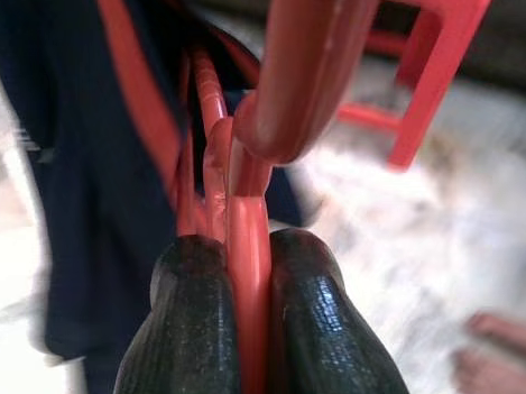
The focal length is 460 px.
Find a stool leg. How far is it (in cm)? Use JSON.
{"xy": [458, 30], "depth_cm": 86.2}
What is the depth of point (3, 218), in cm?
95.7
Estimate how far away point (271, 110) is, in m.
0.062
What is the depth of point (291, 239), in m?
0.082
